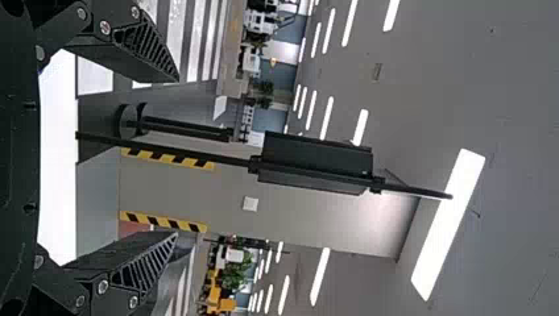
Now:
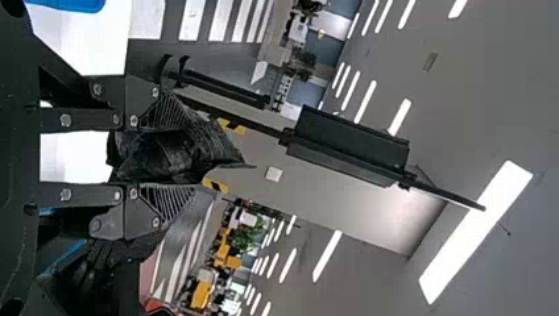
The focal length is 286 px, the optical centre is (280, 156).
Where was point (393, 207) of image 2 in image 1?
[372, 214]
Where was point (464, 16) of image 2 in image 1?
[397, 28]
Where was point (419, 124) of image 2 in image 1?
[379, 130]
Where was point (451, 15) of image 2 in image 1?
[385, 28]
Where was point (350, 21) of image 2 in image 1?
[298, 46]
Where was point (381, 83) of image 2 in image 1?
[338, 98]
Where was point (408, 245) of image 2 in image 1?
[393, 248]
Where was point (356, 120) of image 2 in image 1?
[321, 137]
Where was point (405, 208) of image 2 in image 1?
[383, 213]
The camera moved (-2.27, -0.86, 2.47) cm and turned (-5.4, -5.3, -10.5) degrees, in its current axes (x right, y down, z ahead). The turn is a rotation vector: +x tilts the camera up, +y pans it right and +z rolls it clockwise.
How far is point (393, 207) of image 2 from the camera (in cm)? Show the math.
Same point in image 1: (372, 214)
Lens distortion: small
Without the rotation = (372, 214) rotated by (5.4, 5.3, 10.5) degrees = (390, 206)
Shift in x = 390 - 393 = -3 px, too small to triangulate
Depth by eye ≈ 251.9 cm
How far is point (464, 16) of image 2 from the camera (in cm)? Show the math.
Same point in image 1: (397, 28)
Lens distortion: small
Without the rotation = (397, 28) rotated by (5.4, 5.3, 10.5) degrees = (462, 16)
Shift in x = 462 - 464 = -2 px, too small to triangulate
Depth by eye ≈ 328.6 cm
